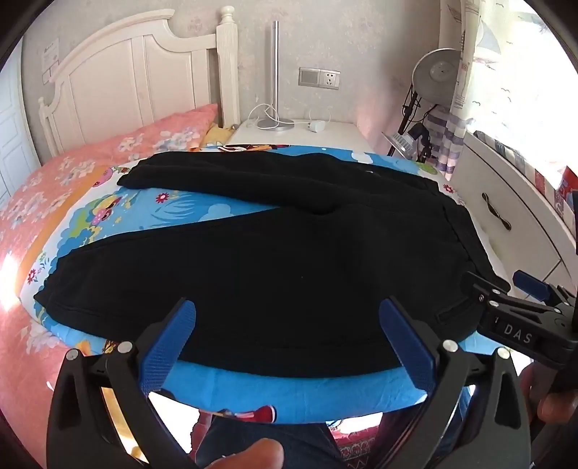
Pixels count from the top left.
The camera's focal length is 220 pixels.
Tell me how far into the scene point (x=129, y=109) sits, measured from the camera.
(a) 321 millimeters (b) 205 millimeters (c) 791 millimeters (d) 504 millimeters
c
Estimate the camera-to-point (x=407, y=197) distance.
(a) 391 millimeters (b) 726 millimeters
a
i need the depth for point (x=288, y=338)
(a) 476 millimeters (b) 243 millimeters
b
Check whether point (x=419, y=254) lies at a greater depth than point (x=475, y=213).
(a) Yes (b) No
b
